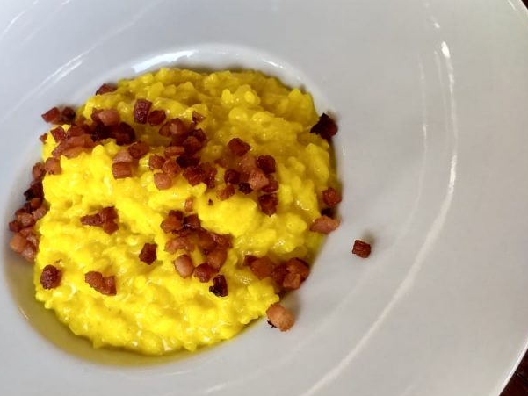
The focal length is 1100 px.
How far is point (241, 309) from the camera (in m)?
0.402
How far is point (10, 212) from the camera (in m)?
0.454
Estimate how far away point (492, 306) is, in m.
0.343
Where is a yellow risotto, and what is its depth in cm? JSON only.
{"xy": [177, 206], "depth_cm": 41.5}
